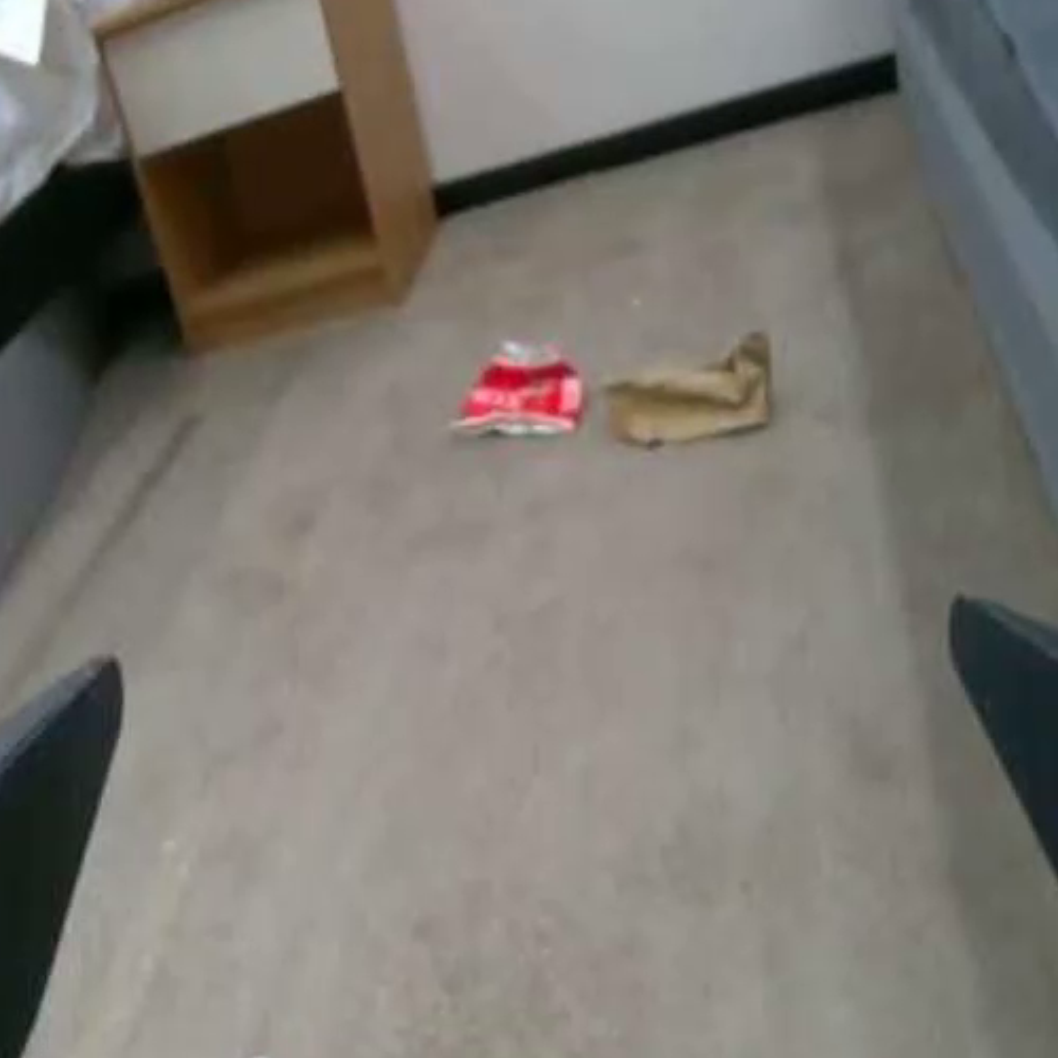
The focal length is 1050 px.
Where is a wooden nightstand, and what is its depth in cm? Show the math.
Location: (263, 89)
Edges: (139, 172), (413, 98)
Span in the image = sqrt((413 - 139)**2 + (172 - 98)**2) = 284 px
Real span ~ 47.4 cm
Depth = focal length * real span / span in the image = 1050 * 47.4 / 284 = 175.2 cm
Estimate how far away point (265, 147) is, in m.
1.955
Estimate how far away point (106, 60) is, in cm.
163.9
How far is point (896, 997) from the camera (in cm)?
61.8
